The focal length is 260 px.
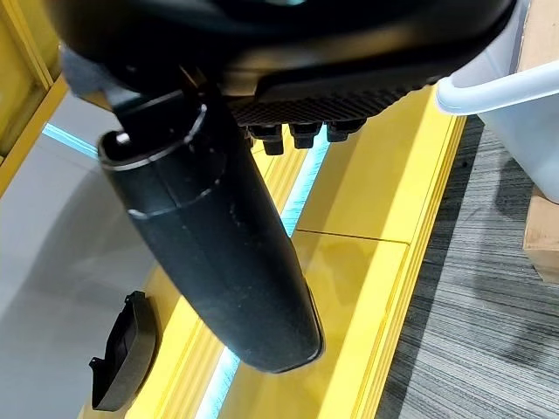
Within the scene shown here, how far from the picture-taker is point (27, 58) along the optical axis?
485 mm

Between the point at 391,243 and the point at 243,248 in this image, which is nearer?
the point at 243,248

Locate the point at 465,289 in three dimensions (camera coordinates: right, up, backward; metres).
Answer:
(0.468, -0.182, -0.661)

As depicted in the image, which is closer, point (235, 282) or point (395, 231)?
point (235, 282)

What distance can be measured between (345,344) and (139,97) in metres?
0.679

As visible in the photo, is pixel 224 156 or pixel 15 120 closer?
pixel 224 156

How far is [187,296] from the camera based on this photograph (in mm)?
79

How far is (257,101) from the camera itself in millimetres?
71

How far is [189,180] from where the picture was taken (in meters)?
0.062

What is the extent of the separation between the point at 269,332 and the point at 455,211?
844mm

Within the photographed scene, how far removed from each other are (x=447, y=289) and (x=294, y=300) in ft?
2.491

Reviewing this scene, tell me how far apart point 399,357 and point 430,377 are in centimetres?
8.3

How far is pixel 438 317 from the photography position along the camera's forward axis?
2.230ft

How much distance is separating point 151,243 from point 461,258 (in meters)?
0.819

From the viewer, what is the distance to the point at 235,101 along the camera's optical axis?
7.1 centimetres

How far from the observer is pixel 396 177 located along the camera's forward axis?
0.725 m

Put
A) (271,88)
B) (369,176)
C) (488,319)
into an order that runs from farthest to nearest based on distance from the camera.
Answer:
(369,176) > (488,319) > (271,88)

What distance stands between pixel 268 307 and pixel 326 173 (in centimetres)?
93.3

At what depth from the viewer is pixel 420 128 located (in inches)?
28.75

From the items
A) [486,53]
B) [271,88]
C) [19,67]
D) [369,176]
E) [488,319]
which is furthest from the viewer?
[369,176]

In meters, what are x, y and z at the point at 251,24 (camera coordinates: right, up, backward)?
(-0.005, 0.034, -0.046)

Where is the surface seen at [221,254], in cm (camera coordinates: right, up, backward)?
(-1.5, -1.0, -7.2)

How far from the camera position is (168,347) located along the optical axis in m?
0.403
